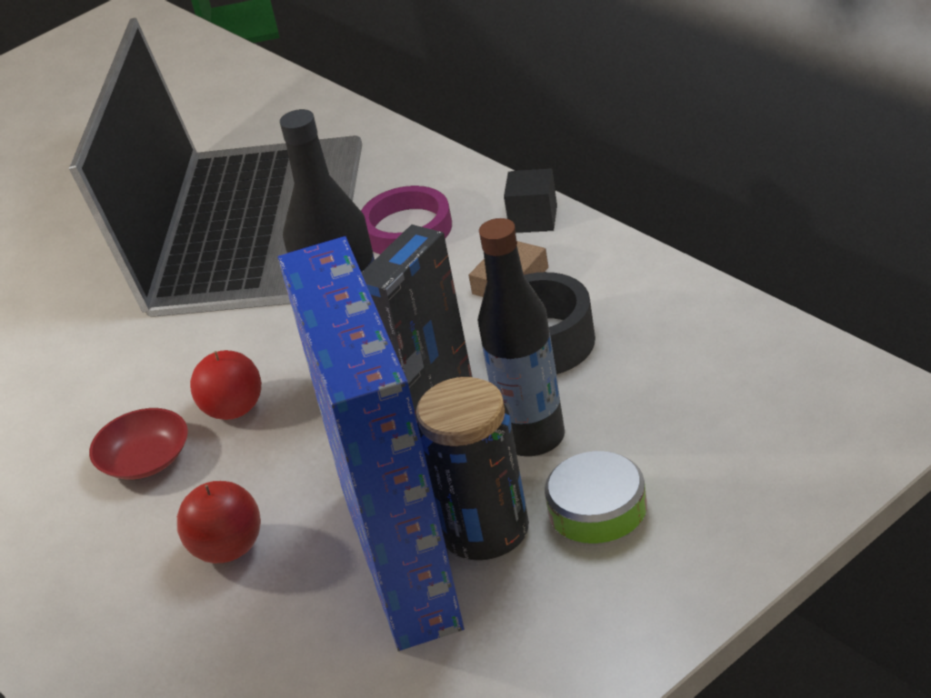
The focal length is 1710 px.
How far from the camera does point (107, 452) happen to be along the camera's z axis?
1.612 metres

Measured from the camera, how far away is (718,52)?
185.8 cm

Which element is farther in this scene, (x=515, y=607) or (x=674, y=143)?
(x=674, y=143)

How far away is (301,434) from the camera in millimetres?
1604

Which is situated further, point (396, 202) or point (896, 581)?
point (896, 581)

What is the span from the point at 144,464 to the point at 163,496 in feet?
0.159

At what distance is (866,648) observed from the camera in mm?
2254

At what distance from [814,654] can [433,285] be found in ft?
3.363

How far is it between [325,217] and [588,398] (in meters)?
0.299

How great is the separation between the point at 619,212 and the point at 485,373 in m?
0.594

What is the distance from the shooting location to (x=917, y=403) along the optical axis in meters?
1.509

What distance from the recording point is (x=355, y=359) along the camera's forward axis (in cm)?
124.6

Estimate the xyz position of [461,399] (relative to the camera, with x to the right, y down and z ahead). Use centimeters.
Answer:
(-0.3, 4.1, 137.9)

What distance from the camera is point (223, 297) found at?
1.773 meters

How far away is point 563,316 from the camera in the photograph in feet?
5.489

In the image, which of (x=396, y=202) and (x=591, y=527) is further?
(x=396, y=202)

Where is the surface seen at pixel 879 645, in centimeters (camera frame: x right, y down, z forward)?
(54.0, 38.7, 222.7)
